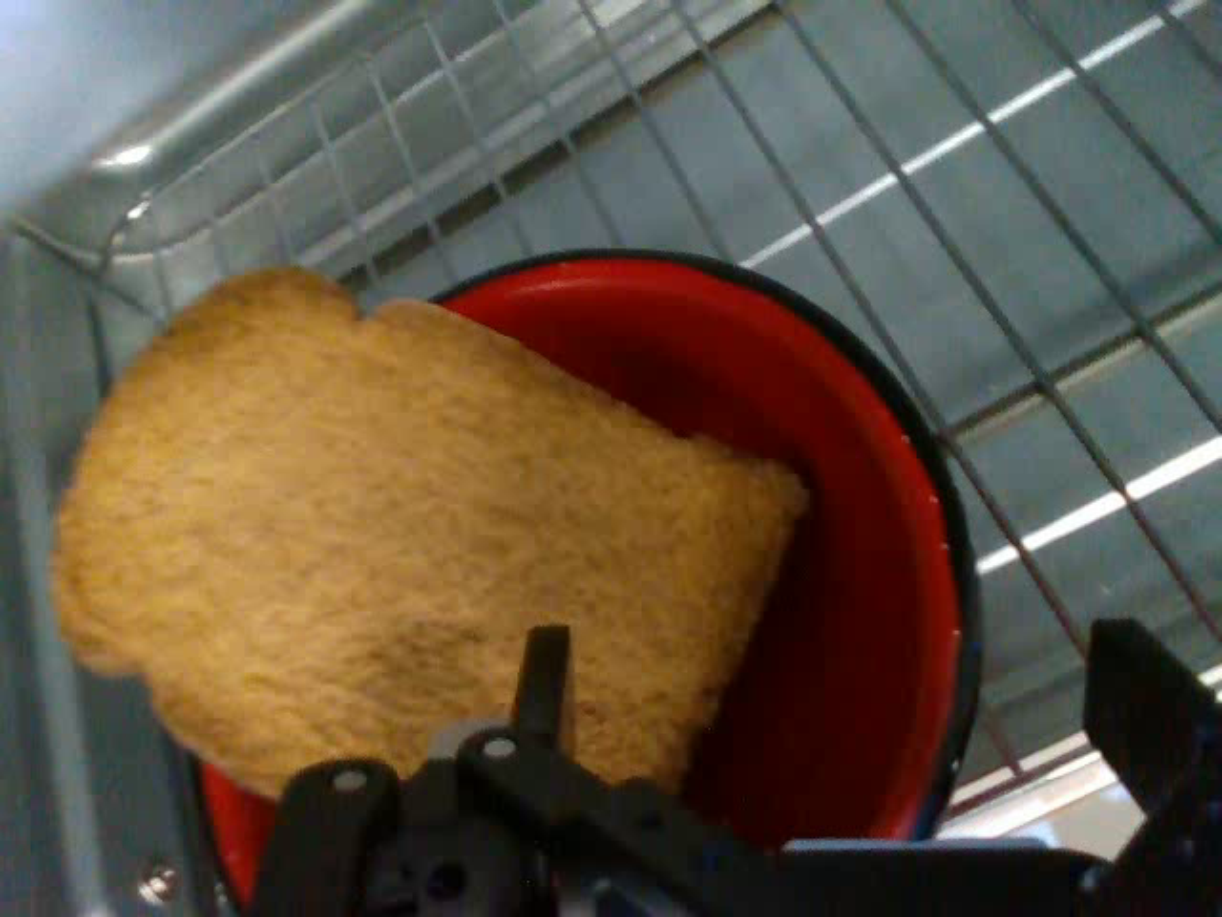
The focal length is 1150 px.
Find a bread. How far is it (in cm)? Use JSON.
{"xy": [329, 511], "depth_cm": 22.3}
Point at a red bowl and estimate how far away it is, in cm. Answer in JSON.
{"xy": [837, 736], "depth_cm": 21.2}
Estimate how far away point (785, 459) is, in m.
0.23
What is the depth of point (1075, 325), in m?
0.29
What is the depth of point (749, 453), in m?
0.23
